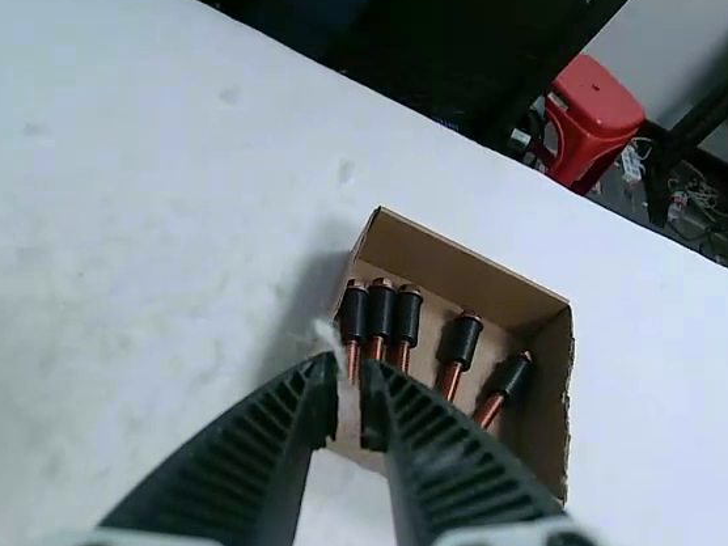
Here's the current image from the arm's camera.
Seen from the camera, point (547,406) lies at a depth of 347 millimeters.
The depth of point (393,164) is 470 millimeters.
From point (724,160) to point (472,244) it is 2187 millimeters.
